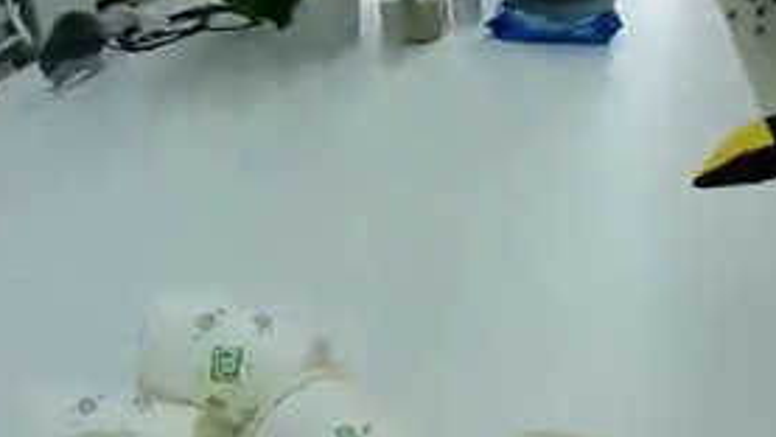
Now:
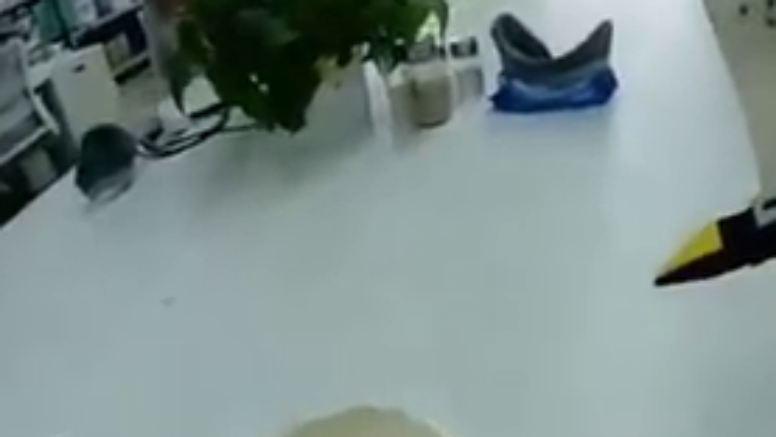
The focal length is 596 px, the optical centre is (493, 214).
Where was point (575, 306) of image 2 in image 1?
[573, 217]
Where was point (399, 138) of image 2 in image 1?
[387, 53]
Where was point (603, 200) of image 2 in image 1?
[604, 125]
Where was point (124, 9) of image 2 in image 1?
out of view
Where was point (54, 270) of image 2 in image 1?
[3, 148]
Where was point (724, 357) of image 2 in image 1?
[737, 284]
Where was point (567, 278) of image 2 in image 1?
[564, 190]
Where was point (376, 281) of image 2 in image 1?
[351, 173]
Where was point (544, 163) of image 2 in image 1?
[541, 87]
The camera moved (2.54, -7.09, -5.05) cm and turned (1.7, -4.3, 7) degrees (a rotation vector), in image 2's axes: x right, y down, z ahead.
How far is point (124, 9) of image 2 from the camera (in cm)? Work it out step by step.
Match in image 1: out of view, so can't triangulate
Depth ≈ 461.8 cm
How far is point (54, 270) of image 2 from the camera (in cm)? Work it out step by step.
Match in image 1: (3, 148)
Lens distortion: too large to triangulate
Depth ≈ 66.4 cm
